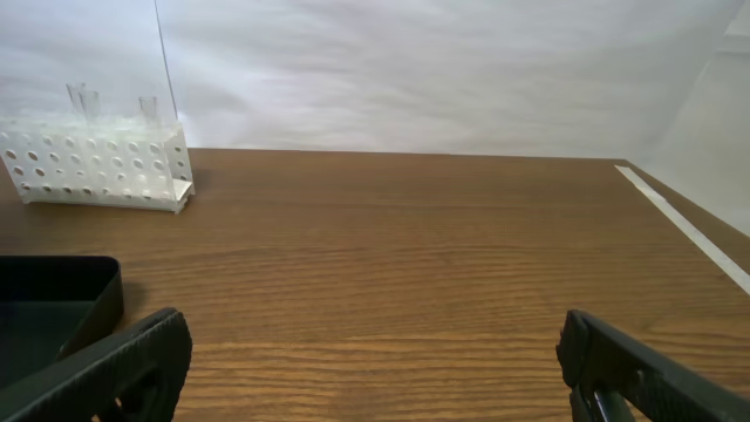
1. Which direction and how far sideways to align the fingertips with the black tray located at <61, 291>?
Close to 26.6 centimeters left.
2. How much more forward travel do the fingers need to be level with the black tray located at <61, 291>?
13.9 centimeters in the pointing direction.
